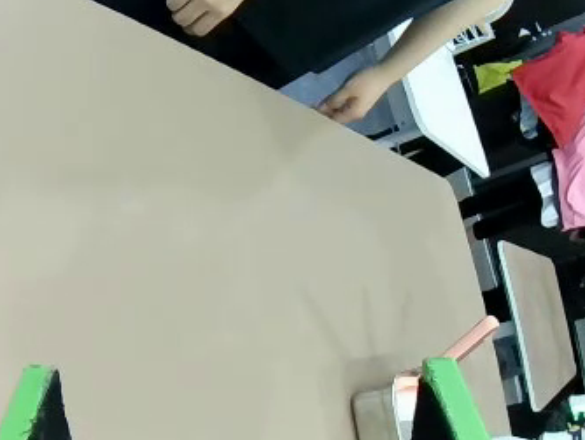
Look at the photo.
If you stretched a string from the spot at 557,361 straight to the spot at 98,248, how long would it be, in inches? Roughly 99.0 inches.
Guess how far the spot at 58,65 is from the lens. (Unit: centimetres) Roughly 45.1 centimetres.
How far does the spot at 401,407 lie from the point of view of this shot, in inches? Roughly 25.7 inches.
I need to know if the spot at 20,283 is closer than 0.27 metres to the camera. No.
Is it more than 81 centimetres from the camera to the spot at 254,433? No.
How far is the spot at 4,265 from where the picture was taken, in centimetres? Roughly 36.2 centimetres.
